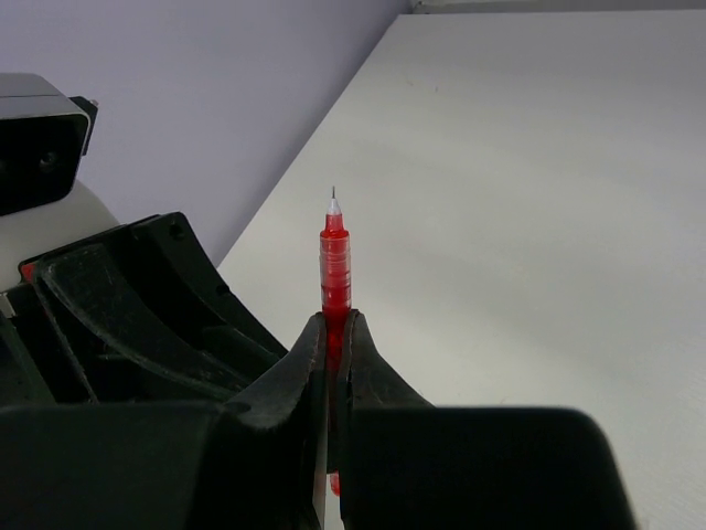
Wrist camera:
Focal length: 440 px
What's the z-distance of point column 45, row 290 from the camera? approximately 14.6 cm
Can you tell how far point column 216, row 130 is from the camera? approximately 62.7 cm
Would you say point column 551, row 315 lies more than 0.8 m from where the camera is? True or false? false
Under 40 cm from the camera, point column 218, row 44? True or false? false
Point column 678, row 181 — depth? approximately 37.2 cm
